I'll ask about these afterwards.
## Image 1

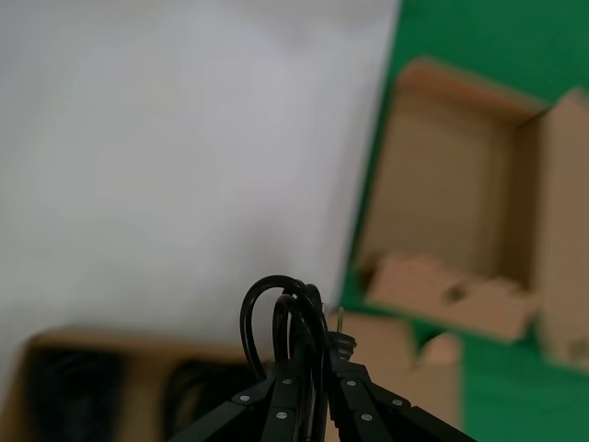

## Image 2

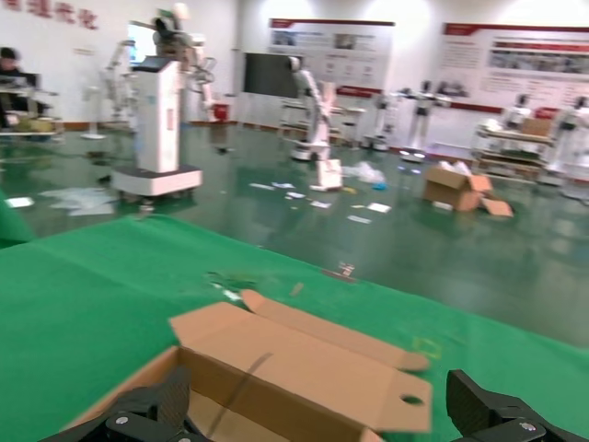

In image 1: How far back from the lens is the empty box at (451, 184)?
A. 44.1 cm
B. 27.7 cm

A

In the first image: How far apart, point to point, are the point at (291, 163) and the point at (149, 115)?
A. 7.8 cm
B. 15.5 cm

B

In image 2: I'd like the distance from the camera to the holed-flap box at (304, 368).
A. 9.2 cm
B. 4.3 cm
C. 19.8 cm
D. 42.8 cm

D

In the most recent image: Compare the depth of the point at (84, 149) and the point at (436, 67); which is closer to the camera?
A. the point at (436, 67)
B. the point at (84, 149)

B

